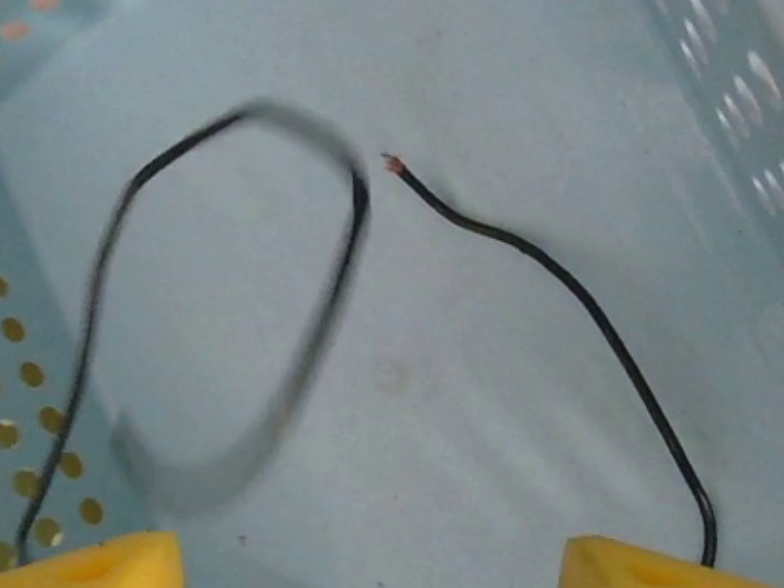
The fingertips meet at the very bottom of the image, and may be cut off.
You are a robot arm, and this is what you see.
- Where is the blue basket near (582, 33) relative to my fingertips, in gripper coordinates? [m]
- Shift 0.048 metres to the right, 0.051 metres up and 0.110 metres forward.
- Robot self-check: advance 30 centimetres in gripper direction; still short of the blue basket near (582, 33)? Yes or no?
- no
